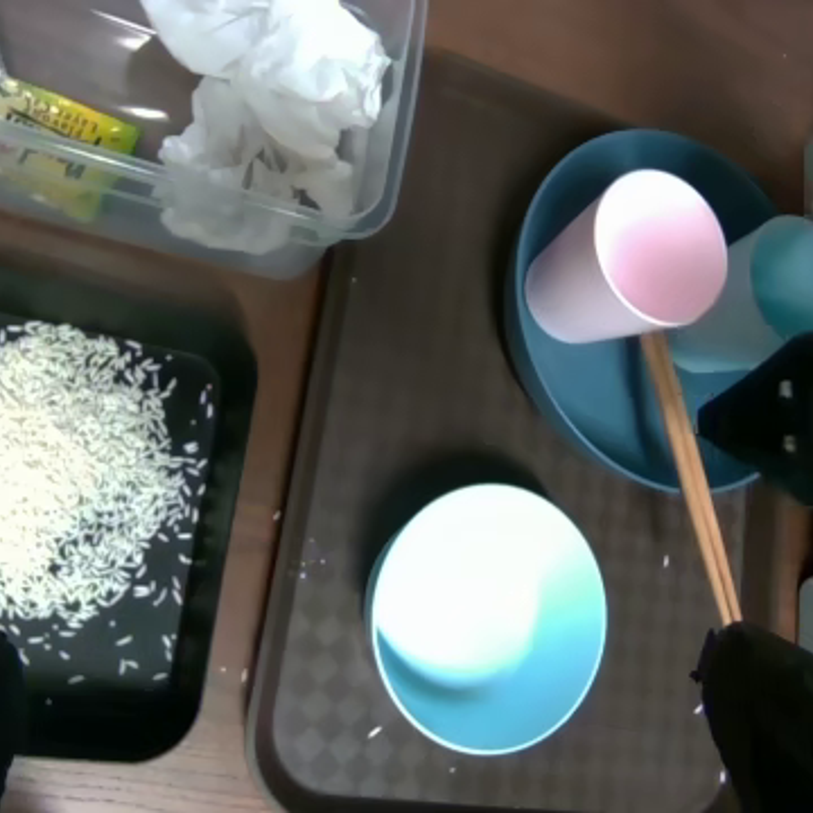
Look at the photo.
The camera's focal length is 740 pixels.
Teleop check — nudging the hand 10 centimetres forward, would it still be short of the dark blue plate @ x=590, y=405? (yes/no)
=> yes
Give the along-axis distance from the fingertip plane to the black tray @ x=204, y=563.
=> 20.1 centimetres
Please report the left/right offset of the brown serving tray @ x=418, y=269 from the gripper.
=> 3.3 centimetres to the right
Tell me whether the dark blue plate @ x=590, y=405 is left or right of the end effector.
=> right
My fingers vs the black tray @ x=204, y=563: how far apart, left to right?
=> 7.0 centimetres to the left
How far is the brown serving tray @ x=418, y=269 in front of your fingers, counting only the gripper's forward direction?
=> 32.1 centimetres
